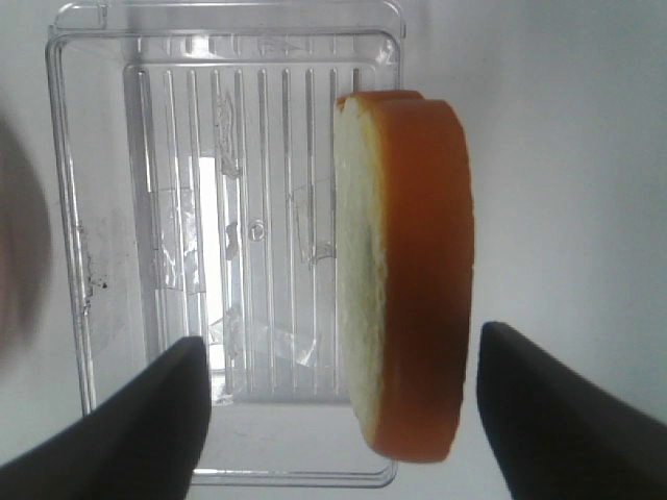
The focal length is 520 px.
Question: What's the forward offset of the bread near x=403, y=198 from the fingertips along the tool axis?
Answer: 0.3 inches

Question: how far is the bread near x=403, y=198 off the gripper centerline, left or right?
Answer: right by 0.6 inches

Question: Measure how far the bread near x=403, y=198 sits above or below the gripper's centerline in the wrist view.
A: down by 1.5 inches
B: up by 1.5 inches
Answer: B

